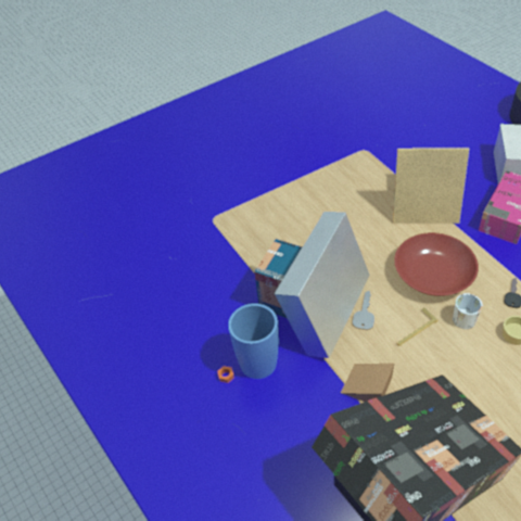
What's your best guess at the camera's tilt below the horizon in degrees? 48
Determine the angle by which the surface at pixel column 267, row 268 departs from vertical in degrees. 89
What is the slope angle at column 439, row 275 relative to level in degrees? 0
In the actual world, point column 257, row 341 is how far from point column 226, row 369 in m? 0.09
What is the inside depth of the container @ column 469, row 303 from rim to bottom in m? 0.03
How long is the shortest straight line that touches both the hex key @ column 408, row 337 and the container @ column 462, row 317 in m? 0.02
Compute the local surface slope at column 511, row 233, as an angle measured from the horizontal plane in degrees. 90
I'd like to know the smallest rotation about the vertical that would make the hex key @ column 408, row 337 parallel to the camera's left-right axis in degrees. 33
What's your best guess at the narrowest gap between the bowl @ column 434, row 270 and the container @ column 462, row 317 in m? 0.01
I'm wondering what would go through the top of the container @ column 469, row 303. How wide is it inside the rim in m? 0.03
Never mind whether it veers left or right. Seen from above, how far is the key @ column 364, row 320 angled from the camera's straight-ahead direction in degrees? 19
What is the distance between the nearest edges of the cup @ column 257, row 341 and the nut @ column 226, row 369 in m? 0.01
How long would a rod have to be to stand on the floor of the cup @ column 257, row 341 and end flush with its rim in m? 0.07
